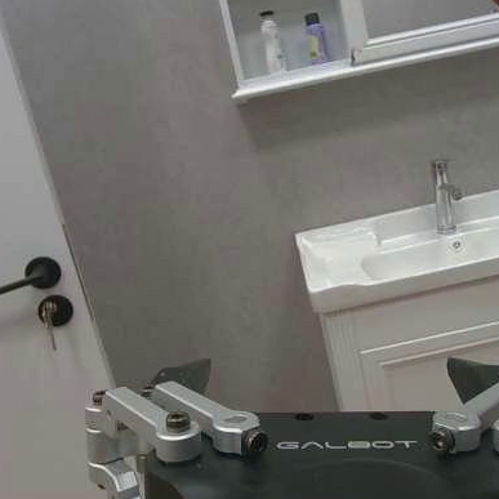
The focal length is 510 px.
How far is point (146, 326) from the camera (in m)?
1.418
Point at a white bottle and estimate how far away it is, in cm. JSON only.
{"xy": [277, 63], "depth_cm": 121.6}
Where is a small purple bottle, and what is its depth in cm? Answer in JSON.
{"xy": [315, 29], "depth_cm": 121.0}
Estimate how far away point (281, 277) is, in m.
1.412
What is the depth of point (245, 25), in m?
1.266
